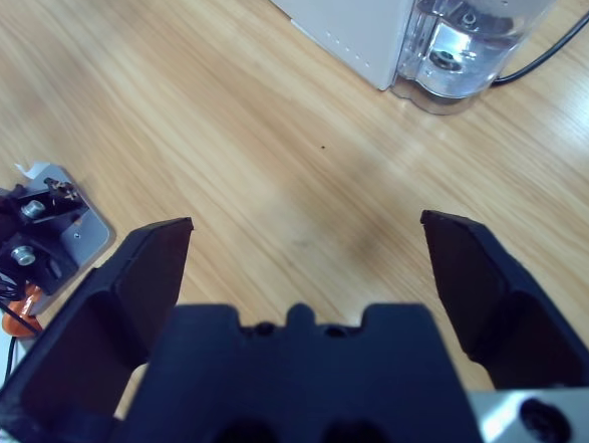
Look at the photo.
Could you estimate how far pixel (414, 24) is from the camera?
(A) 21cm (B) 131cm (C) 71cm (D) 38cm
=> A
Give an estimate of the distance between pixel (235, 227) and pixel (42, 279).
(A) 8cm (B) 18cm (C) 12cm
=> B
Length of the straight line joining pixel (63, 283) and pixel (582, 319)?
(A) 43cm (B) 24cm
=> A
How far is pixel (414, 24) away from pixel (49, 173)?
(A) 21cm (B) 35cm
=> B
